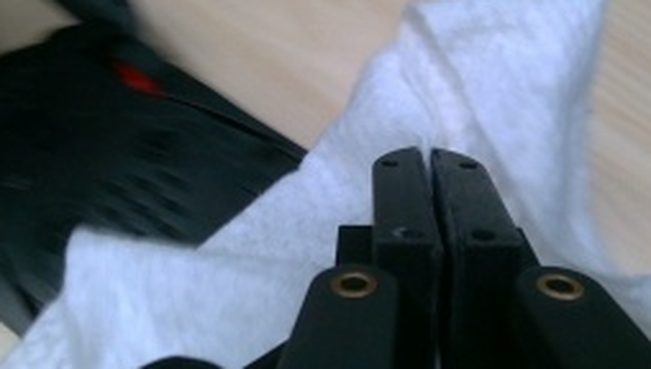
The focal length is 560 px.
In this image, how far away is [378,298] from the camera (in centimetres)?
6.6

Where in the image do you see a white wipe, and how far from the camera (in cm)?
(493, 90), 10.3 cm

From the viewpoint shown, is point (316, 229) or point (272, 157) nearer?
point (316, 229)

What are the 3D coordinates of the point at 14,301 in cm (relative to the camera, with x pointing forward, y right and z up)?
(12.3, -6.5, -2.4)

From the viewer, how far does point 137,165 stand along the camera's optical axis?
134 millimetres

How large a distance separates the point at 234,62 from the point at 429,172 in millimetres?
112

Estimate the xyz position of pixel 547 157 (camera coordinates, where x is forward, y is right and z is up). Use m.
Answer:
(0.109, 0.045, 0.005)

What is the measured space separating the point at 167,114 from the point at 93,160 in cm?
2.0

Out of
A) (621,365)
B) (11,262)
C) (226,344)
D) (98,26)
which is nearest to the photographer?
(621,365)

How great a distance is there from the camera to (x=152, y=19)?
0.670 feet

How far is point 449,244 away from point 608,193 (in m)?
0.104

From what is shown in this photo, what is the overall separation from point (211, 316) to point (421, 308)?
41 mm

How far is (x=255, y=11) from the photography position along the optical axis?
7.99 inches

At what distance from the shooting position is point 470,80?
4.03 inches

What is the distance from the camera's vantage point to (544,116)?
108 millimetres

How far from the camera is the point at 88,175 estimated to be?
0.133 metres

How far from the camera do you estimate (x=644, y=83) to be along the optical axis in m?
0.176

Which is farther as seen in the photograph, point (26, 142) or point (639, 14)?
point (639, 14)
